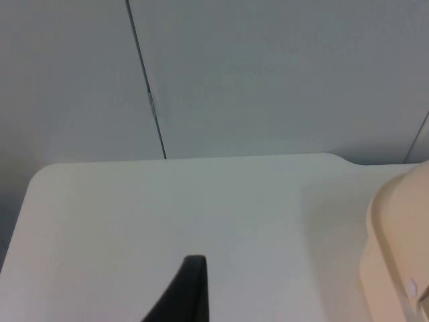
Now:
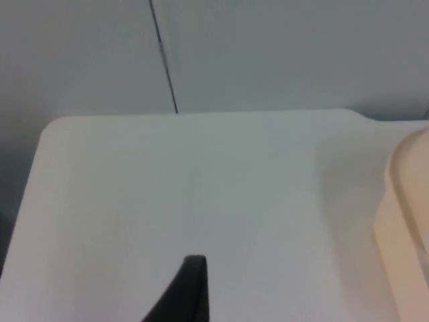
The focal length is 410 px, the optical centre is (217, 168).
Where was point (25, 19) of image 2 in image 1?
[18, 73]
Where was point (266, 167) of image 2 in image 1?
[253, 211]
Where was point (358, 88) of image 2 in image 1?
[340, 134]
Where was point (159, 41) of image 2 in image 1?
[148, 93]
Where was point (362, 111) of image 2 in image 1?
[345, 156]
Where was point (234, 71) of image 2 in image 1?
[220, 119]
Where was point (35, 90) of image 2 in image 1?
[26, 139]
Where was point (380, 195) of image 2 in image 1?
[365, 238]
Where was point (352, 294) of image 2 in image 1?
out of view
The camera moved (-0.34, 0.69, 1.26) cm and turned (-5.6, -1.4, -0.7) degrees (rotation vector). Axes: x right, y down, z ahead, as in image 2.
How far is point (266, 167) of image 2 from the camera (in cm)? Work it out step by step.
In image 1: (253, 211)
Lens distortion: small
With the camera's turn undone = (253, 211) rotated by (5.6, 1.4, 0.7) degrees = (263, 171)
Disparity in y = 171 − 167 = 4 px, too small to triangulate
Estimated depth ≈ 59.9 cm
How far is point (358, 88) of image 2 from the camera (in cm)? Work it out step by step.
In image 1: (340, 134)
Lens distortion: small
With the camera's turn undone = (340, 134) rotated by (5.6, 1.4, 0.7) degrees = (353, 94)
Disparity in y = 94 − 88 = 6 px, too small to triangulate
Estimated depth ≈ 61.5 cm
